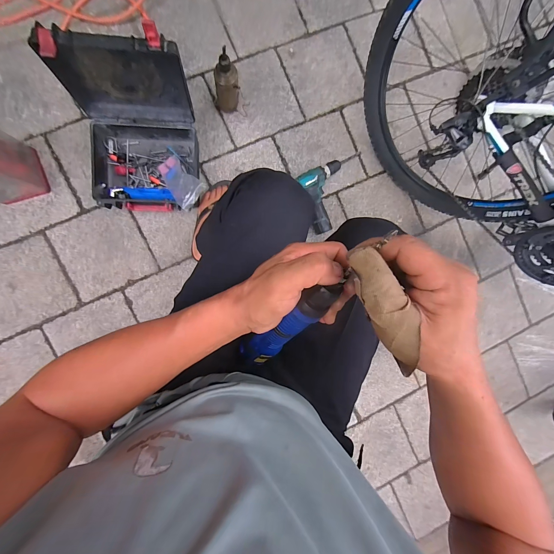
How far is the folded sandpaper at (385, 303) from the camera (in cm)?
21.2
